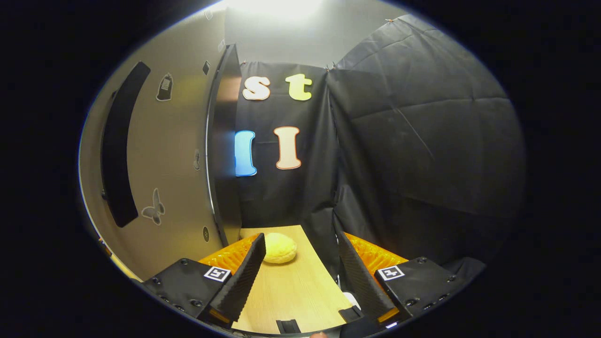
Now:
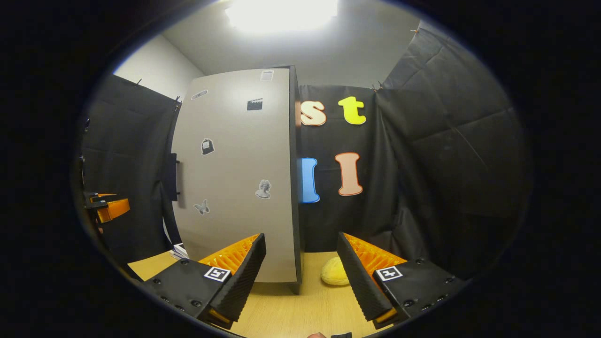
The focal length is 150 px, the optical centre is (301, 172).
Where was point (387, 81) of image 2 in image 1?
[340, 62]
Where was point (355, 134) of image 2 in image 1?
[297, 109]
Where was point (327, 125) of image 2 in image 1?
[269, 99]
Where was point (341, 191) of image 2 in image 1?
[278, 165]
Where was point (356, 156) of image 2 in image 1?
[295, 130]
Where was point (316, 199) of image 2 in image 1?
[253, 172]
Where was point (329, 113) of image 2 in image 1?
[274, 89]
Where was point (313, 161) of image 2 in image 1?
[251, 134]
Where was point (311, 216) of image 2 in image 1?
[250, 190]
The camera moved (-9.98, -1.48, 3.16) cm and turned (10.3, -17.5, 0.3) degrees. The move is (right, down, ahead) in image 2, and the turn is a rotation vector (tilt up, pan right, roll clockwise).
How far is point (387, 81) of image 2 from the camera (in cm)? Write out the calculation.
Same point in image 1: (340, 62)
Lens distortion: too large to triangulate
Depth ≈ 78.5 cm
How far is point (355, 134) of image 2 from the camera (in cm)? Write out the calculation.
Same point in image 1: (297, 109)
Lens distortion: too large to triangulate
Depth ≈ 95.4 cm
